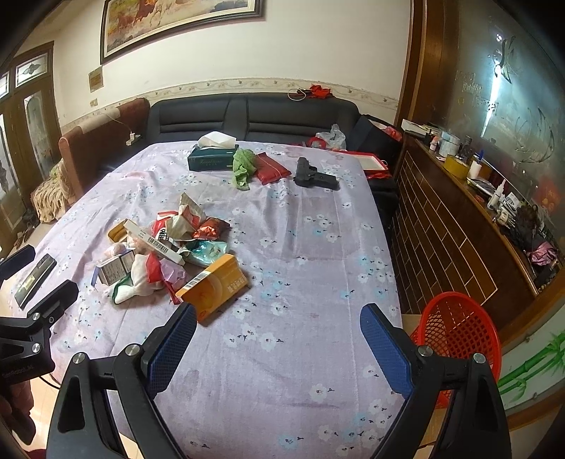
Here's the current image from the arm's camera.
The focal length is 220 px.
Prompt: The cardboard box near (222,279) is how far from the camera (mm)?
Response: roughly 295 mm

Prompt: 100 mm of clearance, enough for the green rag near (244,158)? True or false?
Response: true

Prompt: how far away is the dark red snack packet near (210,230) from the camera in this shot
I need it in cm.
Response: roughly 36.0 cm

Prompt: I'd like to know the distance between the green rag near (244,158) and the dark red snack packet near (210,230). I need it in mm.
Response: roughly 262 mm

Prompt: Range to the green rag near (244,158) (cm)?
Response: roughly 52.9 cm

